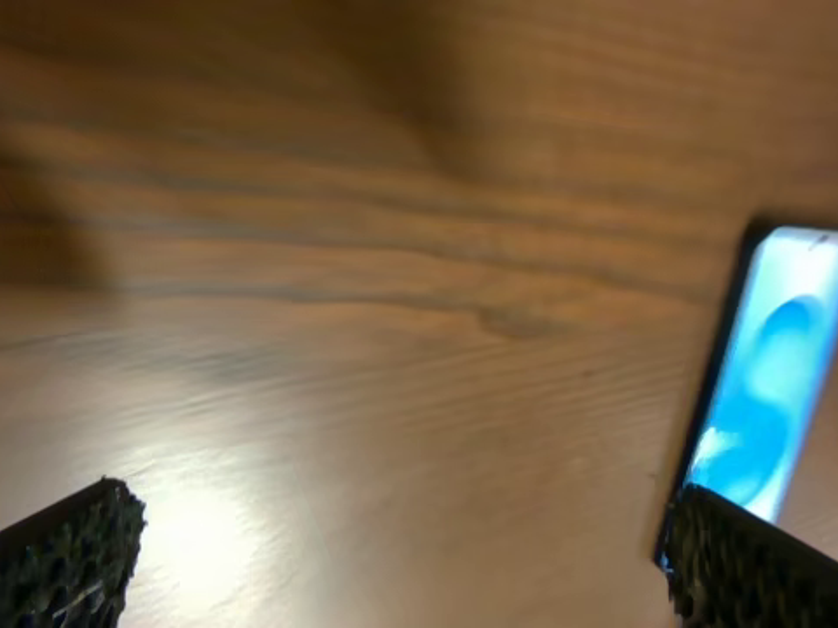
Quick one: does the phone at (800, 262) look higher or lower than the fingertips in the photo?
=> higher
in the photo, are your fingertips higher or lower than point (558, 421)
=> lower
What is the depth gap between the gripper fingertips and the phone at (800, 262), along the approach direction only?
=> 15.4 centimeters
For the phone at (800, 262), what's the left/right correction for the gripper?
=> right: 16.7 centimeters
